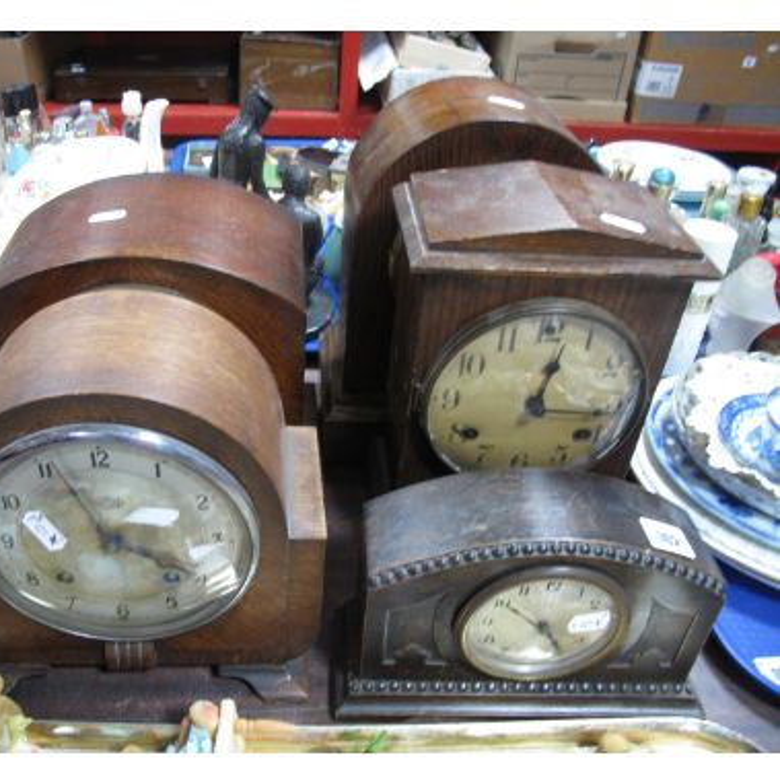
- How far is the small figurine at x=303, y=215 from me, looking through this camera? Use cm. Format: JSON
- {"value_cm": 108.4}
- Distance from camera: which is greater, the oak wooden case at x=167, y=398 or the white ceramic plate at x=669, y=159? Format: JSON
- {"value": "white ceramic plate"}
